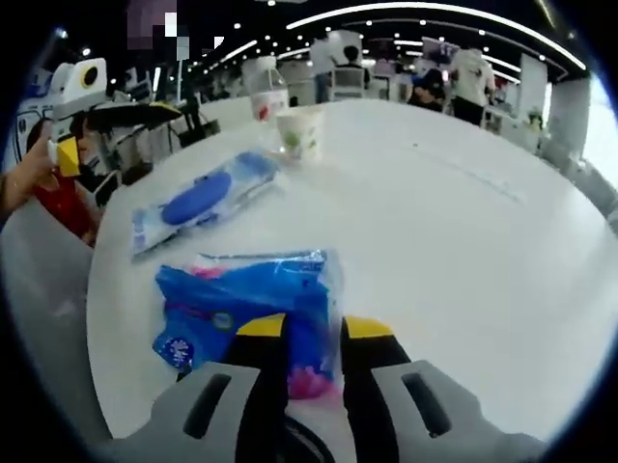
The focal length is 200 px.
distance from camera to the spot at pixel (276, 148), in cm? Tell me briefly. The spot at pixel (276, 148) has a depth from the camera of 35.9 cm.
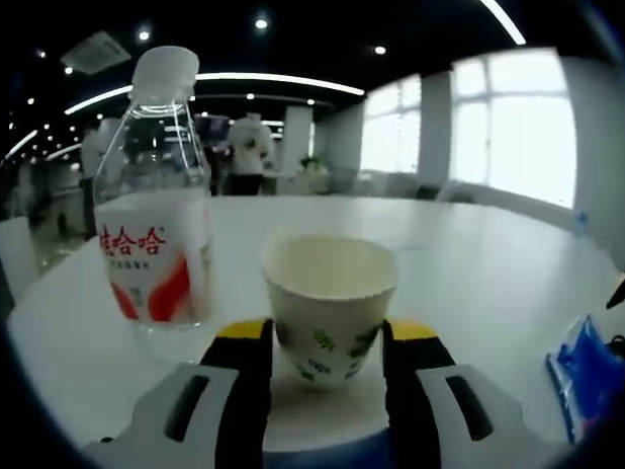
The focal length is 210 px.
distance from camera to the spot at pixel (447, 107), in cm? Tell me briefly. The spot at pixel (447, 107) has a depth from the camera of 206.8 cm.
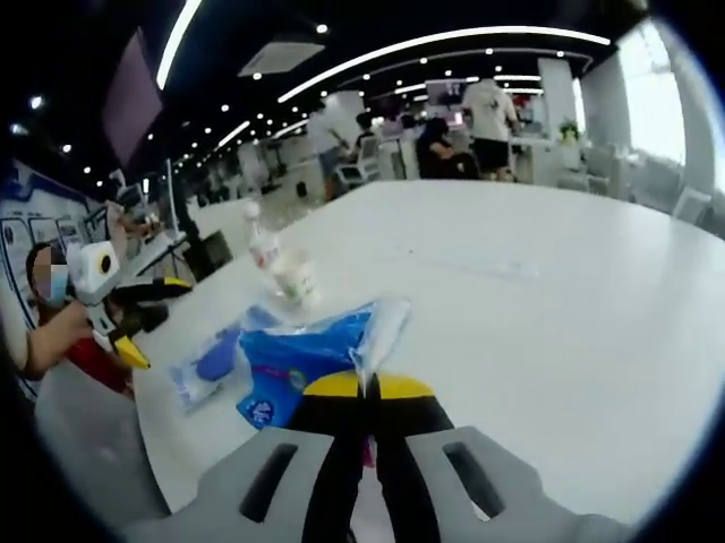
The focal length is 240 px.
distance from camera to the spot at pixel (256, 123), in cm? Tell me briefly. The spot at pixel (256, 123) has a depth from the camera of 398.0 cm.
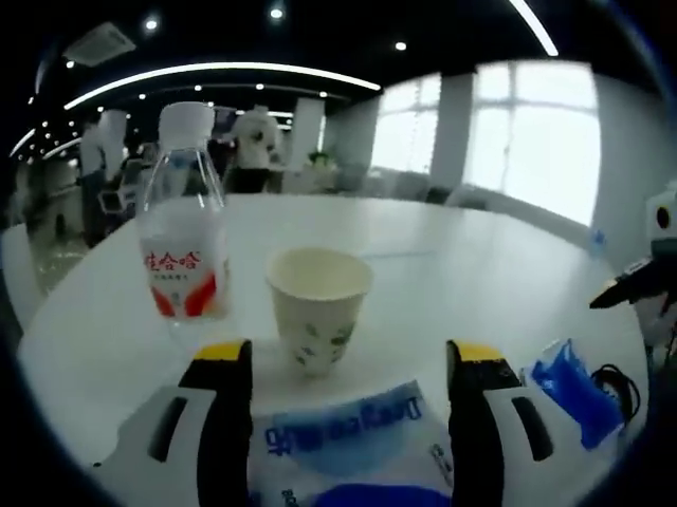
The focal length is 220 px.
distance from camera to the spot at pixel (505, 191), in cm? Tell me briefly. The spot at pixel (505, 191) has a depth from the camera of 197.7 cm.
